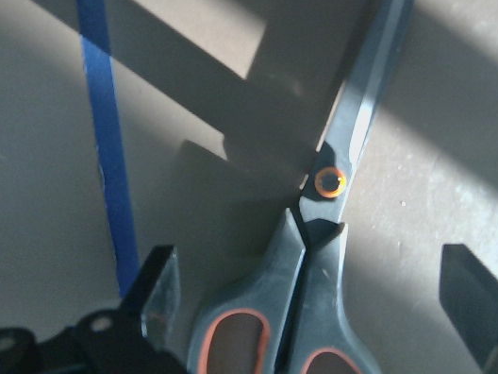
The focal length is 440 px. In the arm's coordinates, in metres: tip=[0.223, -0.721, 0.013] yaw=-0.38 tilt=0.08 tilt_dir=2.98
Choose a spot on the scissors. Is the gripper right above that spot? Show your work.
Scissors: pixel (291, 294)
Going straight down, the gripper lands at: (309, 253)
Offset right in the image ≈ -0.005 m
Offset up in the image ≈ -0.011 m
Image right, in the arm's axes = (cos(yaw), sin(yaw)) = (cos(-0.38), sin(-0.38)) = (0.929, -0.371)
Image up, in the arm's axes = (-sin(yaw), cos(yaw)) = (0.371, 0.929)
Move = offset right × image right + offset up × image up = -0.005 × (0.929, -0.371) + (-0.011) × (0.371, 0.929) = (-0.009, -0.008) m
Goal = tip + move = (0.223, -0.721) + (-0.009, -0.008) = (0.214, -0.729) m
Distance to move = √((-0.009)² + (-0.008)²) = 0.012 m
Lined up (within 0.02 m)? 0.012 < 0.02, so yes
